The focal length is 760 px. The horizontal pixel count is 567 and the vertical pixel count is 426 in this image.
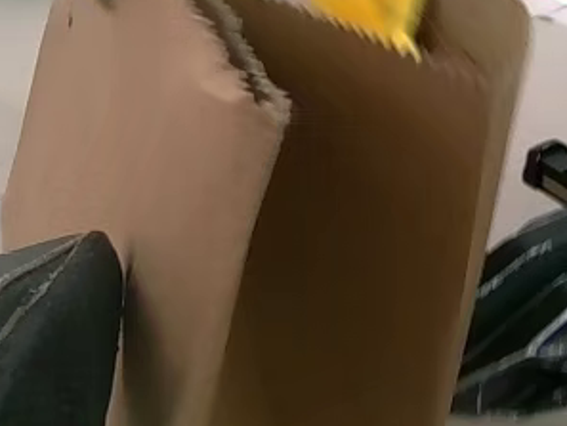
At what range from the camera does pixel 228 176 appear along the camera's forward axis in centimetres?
7.5

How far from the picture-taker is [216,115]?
7.6 cm

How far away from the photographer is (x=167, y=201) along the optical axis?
0.087m

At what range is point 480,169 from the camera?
8.6cm

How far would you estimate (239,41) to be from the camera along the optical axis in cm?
8.4

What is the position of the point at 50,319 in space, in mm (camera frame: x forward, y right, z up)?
(73, -23, -10)

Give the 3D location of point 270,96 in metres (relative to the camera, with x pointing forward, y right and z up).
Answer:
(0.073, -0.001, 0.011)

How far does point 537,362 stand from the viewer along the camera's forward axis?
11.3cm

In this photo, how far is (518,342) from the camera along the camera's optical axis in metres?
0.115

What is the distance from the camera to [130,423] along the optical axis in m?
0.092

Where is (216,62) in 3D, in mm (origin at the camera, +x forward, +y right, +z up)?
(78, -7, 16)

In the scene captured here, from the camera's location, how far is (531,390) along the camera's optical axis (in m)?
0.115
